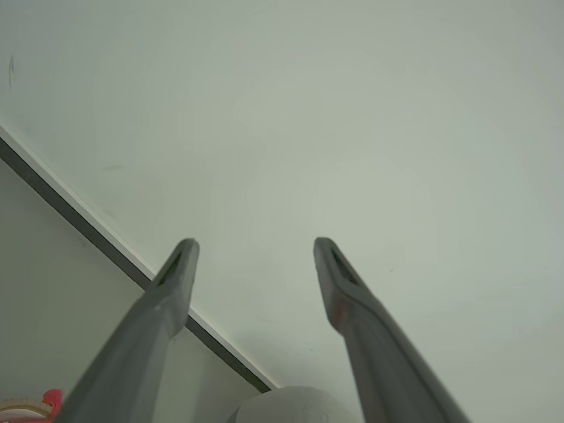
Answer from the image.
Along the viewing direction, how far away is the spot at pixel (248, 144)?
About 60.5 centimetres.

Is the separation between the spot at pixel (162, 242) and the camera under 90 centimetres? Reply YES or NO.
YES

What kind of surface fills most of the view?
It is a plain, smooth, pale surface with a few faint marks.

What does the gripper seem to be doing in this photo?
Its open fingers are held up in view without gripping anything, so no specific task is clear.

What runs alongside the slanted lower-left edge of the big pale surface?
a dark grey strip

whether the spot at pixel (9, 354) is farther from the viewer than the spot at (295, 406)
Reply YES or NO.
NO

